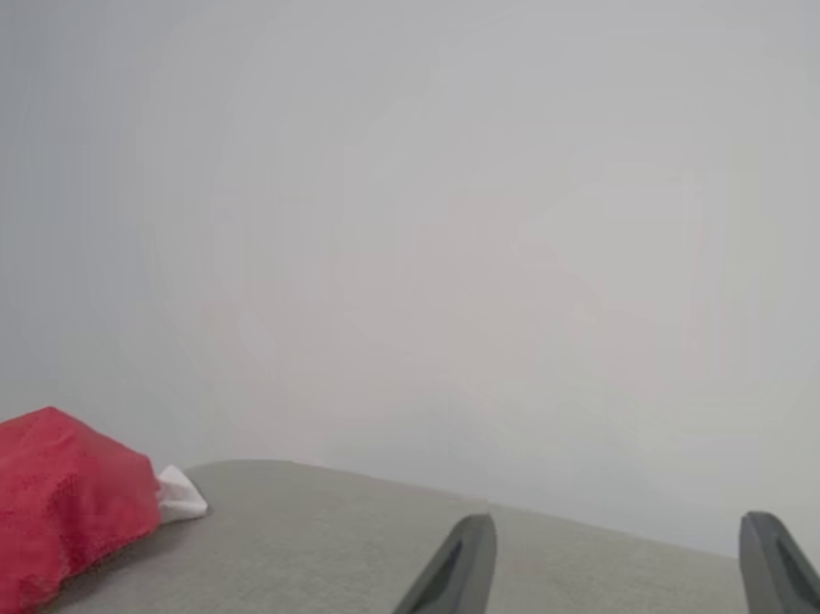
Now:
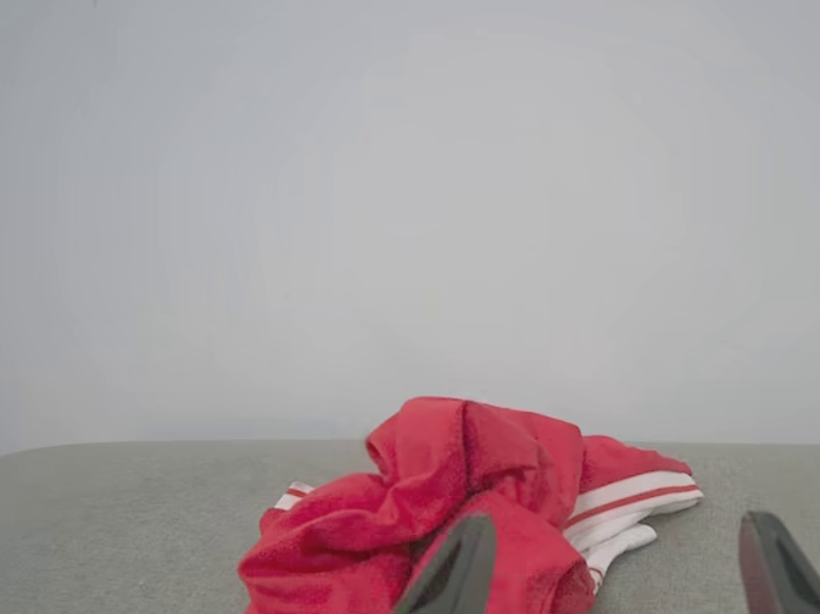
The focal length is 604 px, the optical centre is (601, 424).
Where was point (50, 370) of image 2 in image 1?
[260, 363]
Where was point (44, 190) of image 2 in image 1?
[291, 194]
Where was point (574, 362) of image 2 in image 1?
[815, 469]
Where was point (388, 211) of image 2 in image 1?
[639, 269]
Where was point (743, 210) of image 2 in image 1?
out of view
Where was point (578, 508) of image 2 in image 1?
out of view
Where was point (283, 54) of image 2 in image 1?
[564, 87]
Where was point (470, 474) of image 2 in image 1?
out of view
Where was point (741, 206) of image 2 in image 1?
out of view
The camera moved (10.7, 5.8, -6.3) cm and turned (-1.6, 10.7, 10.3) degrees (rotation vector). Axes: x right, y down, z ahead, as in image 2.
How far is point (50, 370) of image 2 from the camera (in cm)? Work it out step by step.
In image 1: (260, 363)
Lens distortion: too large to triangulate
Depth by eye: about 68.8 cm
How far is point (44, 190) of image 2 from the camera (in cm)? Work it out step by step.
In image 1: (291, 194)
Lens distortion: too large to triangulate
Depth by eye: about 57.3 cm
